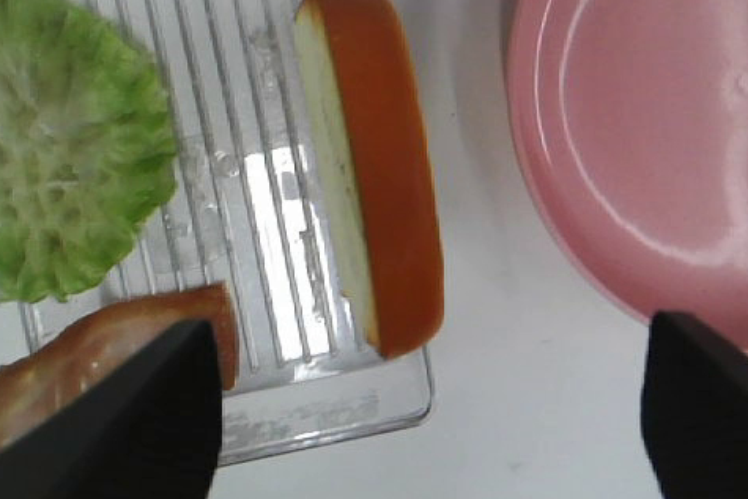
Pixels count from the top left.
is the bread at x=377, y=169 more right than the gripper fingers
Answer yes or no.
no
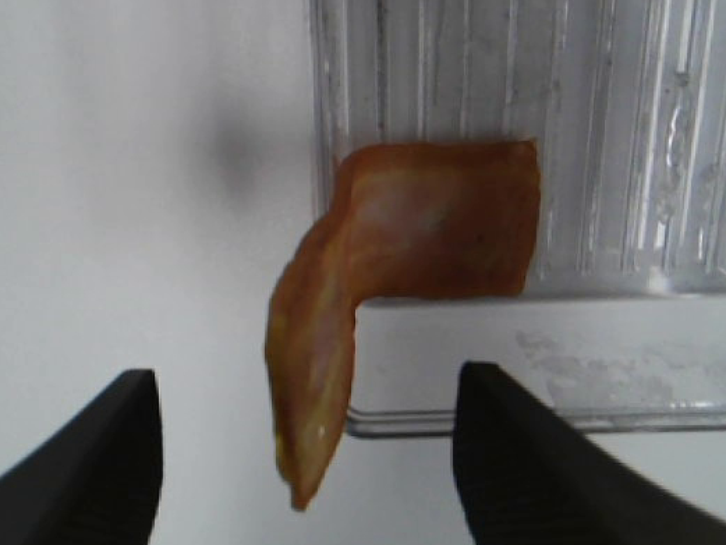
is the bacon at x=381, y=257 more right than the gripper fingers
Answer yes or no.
yes
